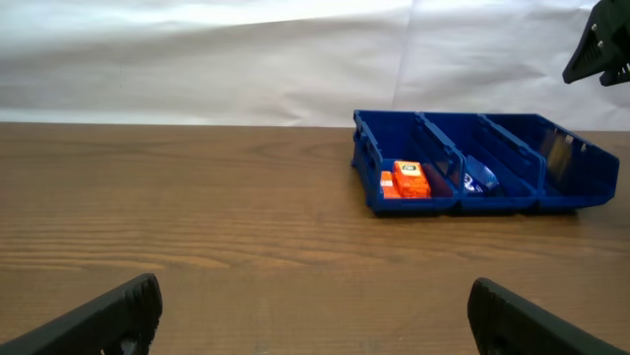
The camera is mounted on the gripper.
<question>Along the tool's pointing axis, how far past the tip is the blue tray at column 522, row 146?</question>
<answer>12.4 in</answer>
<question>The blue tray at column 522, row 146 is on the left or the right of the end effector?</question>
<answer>Right</answer>
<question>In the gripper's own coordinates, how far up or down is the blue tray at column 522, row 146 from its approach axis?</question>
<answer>Down 2.6 in</answer>
